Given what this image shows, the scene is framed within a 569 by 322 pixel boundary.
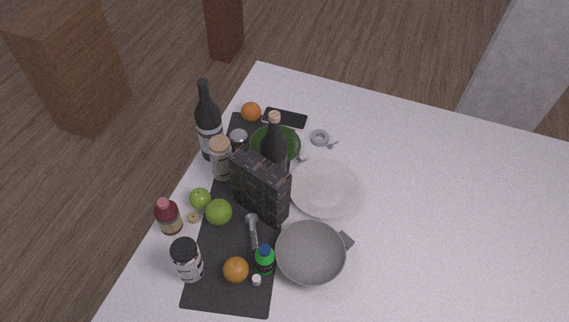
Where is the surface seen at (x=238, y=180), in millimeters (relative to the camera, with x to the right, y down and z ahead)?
(-123, 51, 1083)

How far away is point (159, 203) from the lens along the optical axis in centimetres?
103.8

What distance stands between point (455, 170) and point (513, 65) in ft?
3.409

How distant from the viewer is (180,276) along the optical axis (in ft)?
3.320

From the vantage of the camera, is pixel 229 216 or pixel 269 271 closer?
pixel 269 271

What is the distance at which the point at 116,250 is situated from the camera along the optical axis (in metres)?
1.818

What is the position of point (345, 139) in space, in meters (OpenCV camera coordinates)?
(0.204, -0.073, 1.361)

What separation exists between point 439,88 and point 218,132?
1832 mm

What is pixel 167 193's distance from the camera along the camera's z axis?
6.595 ft

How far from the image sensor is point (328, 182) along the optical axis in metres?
1.246

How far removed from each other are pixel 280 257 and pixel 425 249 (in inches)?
16.02

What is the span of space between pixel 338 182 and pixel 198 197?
16.74 inches

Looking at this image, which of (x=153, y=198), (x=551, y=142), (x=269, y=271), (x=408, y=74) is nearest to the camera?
(x=269, y=271)

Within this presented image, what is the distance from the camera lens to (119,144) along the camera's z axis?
2189mm

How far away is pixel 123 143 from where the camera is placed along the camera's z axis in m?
2.195

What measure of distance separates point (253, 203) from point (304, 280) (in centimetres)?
24.5

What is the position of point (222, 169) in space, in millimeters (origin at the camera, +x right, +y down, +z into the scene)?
(-182, 25, 1185)

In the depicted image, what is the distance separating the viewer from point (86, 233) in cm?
186.3

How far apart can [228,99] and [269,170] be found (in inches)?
58.81

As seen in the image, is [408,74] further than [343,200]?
Yes

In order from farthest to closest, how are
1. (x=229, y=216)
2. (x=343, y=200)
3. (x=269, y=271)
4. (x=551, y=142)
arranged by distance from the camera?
(x=551, y=142)
(x=343, y=200)
(x=229, y=216)
(x=269, y=271)

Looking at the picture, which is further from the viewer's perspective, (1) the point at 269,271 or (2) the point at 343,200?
(2) the point at 343,200

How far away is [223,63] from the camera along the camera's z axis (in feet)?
8.620
